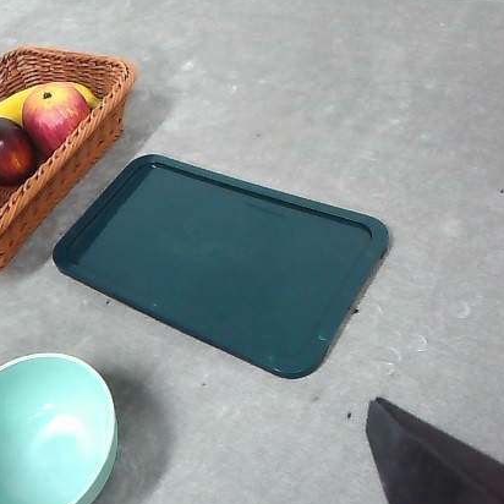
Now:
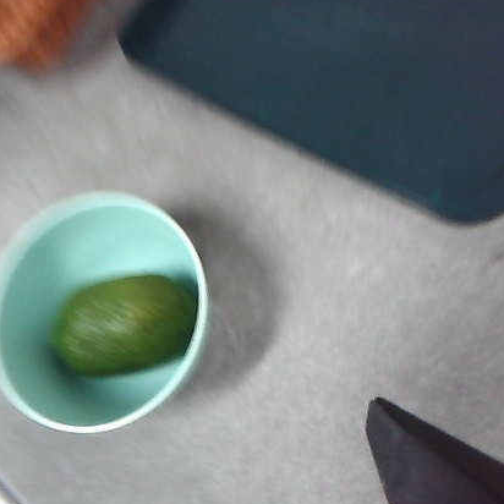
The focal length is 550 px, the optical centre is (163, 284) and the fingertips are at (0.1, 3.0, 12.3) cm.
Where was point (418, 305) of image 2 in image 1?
[266, 435]
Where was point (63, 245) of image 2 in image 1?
[5, 393]
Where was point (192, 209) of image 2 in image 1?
[105, 372]
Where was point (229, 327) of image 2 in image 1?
[132, 462]
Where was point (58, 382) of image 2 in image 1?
out of view
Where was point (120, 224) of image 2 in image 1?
[52, 376]
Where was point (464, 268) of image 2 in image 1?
[293, 407]
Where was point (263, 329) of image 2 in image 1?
[158, 461]
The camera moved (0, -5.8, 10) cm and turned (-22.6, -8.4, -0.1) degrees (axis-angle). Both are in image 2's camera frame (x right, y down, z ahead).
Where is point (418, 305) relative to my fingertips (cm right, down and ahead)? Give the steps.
In image 1: (266, 435)
Lens distortion: small
With the camera's turn undone = (266, 435) rotated by (22.6, 8.4, 0.1) degrees = (349, 215)
Disparity in y = 215 - 305 = -90 px
Pixels from centre = 215 - 284 = -69 px
Depth = (focal length * move down - pixels from centre * move ahead) / disparity = (550 * (-5.8) - (-69) * 10) / (-90) = (-3190 - (-690)) / (-90) = -2500 / (-90) = 27.8 cm
Right of the camera = (x - centre x) * depth / focal length = (418 - 163) * 27.8 / 550 = 12.9 cm
Down from the camera = (y - centre y) * depth / focal length = (305 - 284) * 27.8 / 550 = 1.1 cm
Offset = (right, down, depth) - fingertips = (12.9, 1.1, 27.8) - (0.1, 3.0, 12.3) = (12.8, -1.9, 15.5) cm
Would closing now pinch that exact spot? no
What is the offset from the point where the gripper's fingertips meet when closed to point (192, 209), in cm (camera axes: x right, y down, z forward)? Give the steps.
In image 1: (105, 372)
Lens distortion: small
With the camera's turn undone = (105, 372) rotated by (22.6, 8.4, 0.1) degrees = (187, 152)
Disparity in y = 152 - 209 = -57 px
Pixels from centre = 152 - 284 = -132 px
Depth = (focal length * move down - pixels from centre * move ahead) / disparity = (550 * (-5.8) - (-132) * 10) / (-57) = (-3190 - (-1320)) / (-57) = -1870 / (-57) = 32.8 cm
Right of the camera = (x - centre x) * depth / focal length = (192 - 163) * 32.8 / 550 = 1.7 cm
Down from the camera = (y - centre y) * depth / focal length = (209 - 284) * 32.8 / 550 = -4.5 cm
Offset = (right, down, depth) - fingertips = (1.7, -4.5, 32.8) - (0.1, 3.0, 12.3) = (1.6, -7.5, 20.5) cm
Would closing now pinch that exact spot? no
